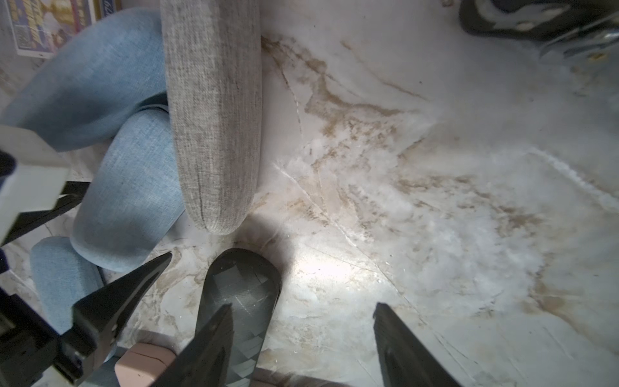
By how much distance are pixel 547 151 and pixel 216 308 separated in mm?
236

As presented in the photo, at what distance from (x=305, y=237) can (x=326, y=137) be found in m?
0.075

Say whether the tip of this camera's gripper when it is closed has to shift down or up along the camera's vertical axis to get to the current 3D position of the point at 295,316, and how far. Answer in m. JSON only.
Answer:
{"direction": "down", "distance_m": 0.056}

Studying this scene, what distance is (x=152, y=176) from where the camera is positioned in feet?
0.494

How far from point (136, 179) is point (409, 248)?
0.198 meters

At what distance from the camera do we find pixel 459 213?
14.2 centimetres

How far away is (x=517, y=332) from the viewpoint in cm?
15.4

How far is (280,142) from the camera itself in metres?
0.159

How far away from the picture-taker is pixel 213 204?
11.7cm

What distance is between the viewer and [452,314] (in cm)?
16.3

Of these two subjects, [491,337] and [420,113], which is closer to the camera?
[420,113]

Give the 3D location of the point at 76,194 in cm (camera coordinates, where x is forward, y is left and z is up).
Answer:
(18.7, 19.6, -0.2)

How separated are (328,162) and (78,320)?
6.89 inches

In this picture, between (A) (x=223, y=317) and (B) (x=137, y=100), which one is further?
(B) (x=137, y=100)

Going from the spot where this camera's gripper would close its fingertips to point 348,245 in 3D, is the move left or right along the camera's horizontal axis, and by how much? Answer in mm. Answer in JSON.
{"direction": "right", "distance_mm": 33}

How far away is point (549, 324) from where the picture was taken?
147 mm

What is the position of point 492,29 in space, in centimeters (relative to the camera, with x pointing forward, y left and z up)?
(9.8, -8.5, 6.9)

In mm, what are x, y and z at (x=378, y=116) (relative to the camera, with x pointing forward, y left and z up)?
(139, -47, 45)

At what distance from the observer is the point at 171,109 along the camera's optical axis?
0.343 ft

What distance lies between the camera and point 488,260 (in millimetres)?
146

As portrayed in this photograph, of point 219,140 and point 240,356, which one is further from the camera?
point 240,356

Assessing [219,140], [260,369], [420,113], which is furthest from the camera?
[260,369]

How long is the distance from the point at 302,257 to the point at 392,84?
0.134m

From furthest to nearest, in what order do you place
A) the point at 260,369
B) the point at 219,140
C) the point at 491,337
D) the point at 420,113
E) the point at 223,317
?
the point at 260,369 > the point at 491,337 > the point at 420,113 > the point at 219,140 > the point at 223,317

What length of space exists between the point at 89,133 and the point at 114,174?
0.109 feet

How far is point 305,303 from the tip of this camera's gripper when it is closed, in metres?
0.108

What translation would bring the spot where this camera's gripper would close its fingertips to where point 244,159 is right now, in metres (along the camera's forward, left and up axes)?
(0.030, 0.035, 0.068)
